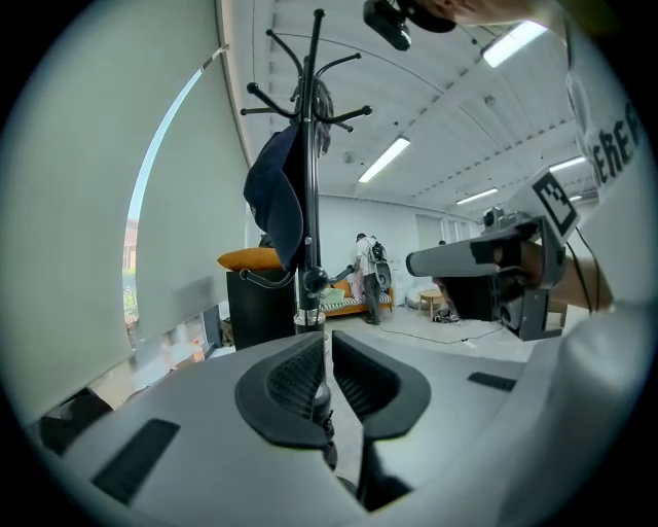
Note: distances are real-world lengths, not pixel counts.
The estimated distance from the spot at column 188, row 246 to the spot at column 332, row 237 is 2.9 m.
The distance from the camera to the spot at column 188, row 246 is 0.7 m.
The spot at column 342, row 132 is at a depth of 1.8 m.
